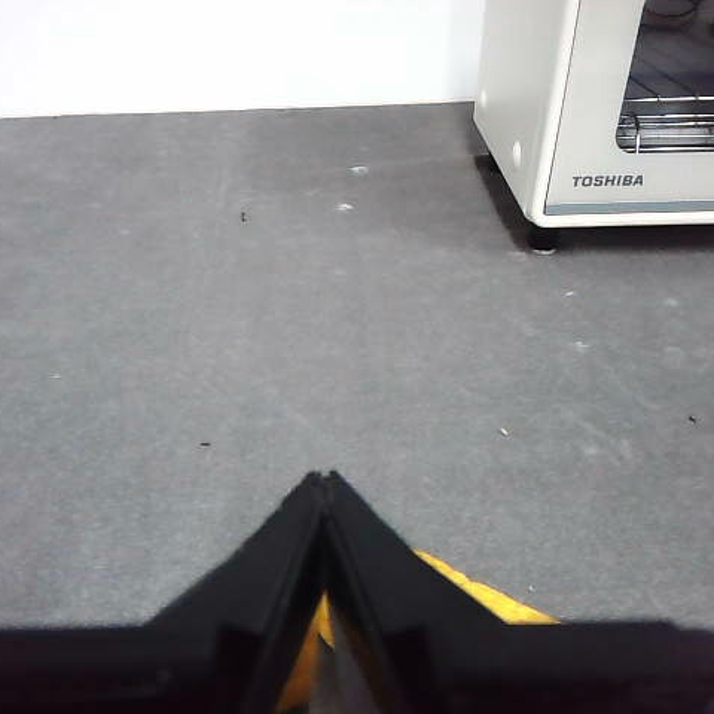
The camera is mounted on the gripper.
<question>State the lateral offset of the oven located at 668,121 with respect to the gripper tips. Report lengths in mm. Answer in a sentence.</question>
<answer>The side offset from the fingertips to the oven located at 668,121 works out to 193 mm right.</answer>
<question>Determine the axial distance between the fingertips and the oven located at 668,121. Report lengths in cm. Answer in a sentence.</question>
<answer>Moving straight along its axis, the tool tip reaches the level of the oven located at 668,121 after 29.8 cm.</answer>
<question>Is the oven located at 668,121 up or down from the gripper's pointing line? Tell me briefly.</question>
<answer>The gripper should go up.</answer>
